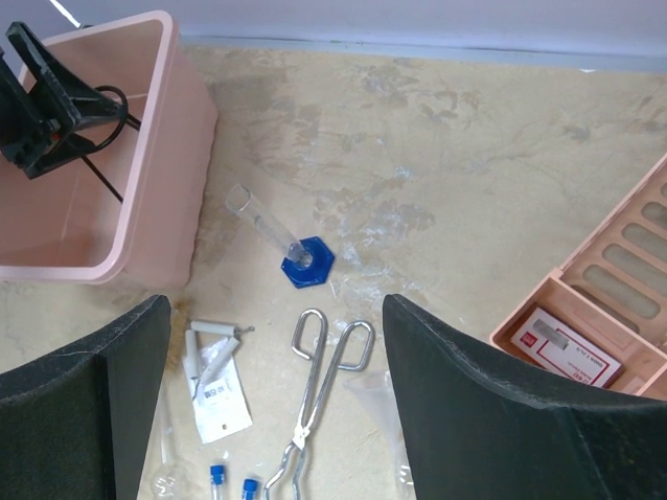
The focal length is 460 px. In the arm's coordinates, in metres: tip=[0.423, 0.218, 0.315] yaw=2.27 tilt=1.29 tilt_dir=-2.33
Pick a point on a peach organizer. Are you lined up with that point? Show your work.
Peach organizer: pixel (630, 291)
Going straight down, the gripper lands at: (402, 386)
Gap right in the image ~ 0.188 m
Gap up in the image ~ 0.065 m
Image right, in the arm's axes = (cos(yaw), sin(yaw)) = (cos(2.27), sin(2.27)) = (-0.644, 0.765)
Image up, in the arm's axes = (-sin(yaw), cos(yaw)) = (-0.765, -0.644)
Move = gap right * image right + gap up * image up = 0.188 * (-0.644, 0.765) + 0.065 * (-0.765, -0.644) = (-0.171, 0.102) m
Target = tip + move = (0.423, 0.218) + (-0.171, 0.102) = (0.252, 0.320) m
Length of the move = sqrt((-0.171)**2 + 0.102**2) = 0.199 m
Lined up (within 0.02 m)? 0.199 >= 0.02, so no
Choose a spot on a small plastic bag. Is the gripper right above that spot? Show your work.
Small plastic bag: pixel (368, 387)
Going straight down, the gripper lands at: (402, 386)
Gap right in the image ~ -0.031 m
Gap up in the image ~ 0.002 m
Image right, in the arm's axes = (cos(yaw), sin(yaw)) = (cos(2.27), sin(2.27)) = (-0.644, 0.765)
Image up, in the arm's axes = (-sin(yaw), cos(yaw)) = (-0.765, -0.644)
Move = gap right * image right + gap up * image up = -0.031 * (-0.644, 0.765) + 0.002 * (-0.765, -0.644) = (0.018, -0.025) m
Target = tip + move = (0.423, 0.218) + (0.018, -0.025) = (0.441, 0.193) m
Length of the move = sqrt(0.018**2 + (-0.025)**2) = 0.031 m
Lined up (within 0.02 m)? 0.031 >= 0.02, so no
